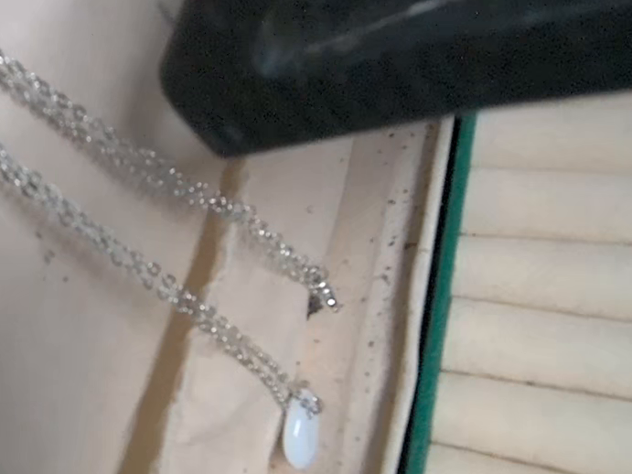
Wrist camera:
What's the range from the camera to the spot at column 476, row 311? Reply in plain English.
Measured from the camera, the spot at column 476, row 311 is 18 centimetres away.
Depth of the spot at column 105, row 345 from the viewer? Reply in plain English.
The spot at column 105, row 345 lies at roughly 11 centimetres from the camera.
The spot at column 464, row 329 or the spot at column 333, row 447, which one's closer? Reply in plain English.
Between the spot at column 333, row 447 and the spot at column 464, row 329, the one that comes first in depth is the spot at column 333, row 447.
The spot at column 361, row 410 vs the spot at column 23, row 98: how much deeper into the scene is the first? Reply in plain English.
In this image, the spot at column 361, row 410 is behind the spot at column 23, row 98 by roughly 7 centimetres.
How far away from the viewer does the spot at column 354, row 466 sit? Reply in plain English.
From the viewpoint of this photo, the spot at column 354, row 466 is 16 centimetres away.
